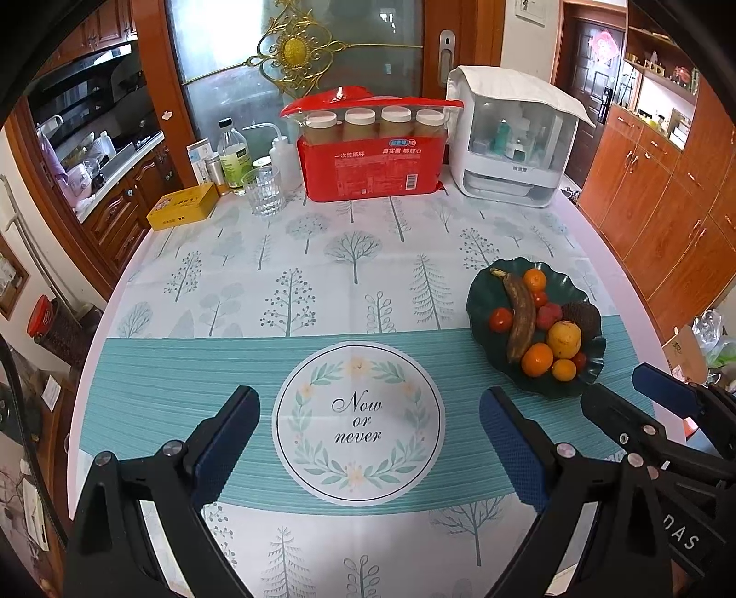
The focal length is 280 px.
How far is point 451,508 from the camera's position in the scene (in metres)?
0.245

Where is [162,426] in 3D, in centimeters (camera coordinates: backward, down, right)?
(-29.5, 15.9, -28.4)

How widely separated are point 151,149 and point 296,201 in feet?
5.147

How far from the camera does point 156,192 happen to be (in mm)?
1314

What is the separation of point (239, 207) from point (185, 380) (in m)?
0.414

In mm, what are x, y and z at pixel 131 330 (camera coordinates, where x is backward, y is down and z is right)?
(-386, 34, -431)

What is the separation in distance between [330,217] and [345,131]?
0.171 metres

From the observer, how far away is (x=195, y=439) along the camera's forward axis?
0.072 m

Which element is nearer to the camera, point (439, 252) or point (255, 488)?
point (255, 488)

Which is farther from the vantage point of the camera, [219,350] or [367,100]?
[367,100]

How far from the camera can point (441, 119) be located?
0.423 meters

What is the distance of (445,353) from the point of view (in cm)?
35.5

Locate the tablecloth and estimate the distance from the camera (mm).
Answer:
[322,257], 461 mm

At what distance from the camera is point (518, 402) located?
30.9 cm

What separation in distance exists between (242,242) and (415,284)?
334mm

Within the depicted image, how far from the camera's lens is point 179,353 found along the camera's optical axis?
0.361 meters

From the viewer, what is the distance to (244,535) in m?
0.224
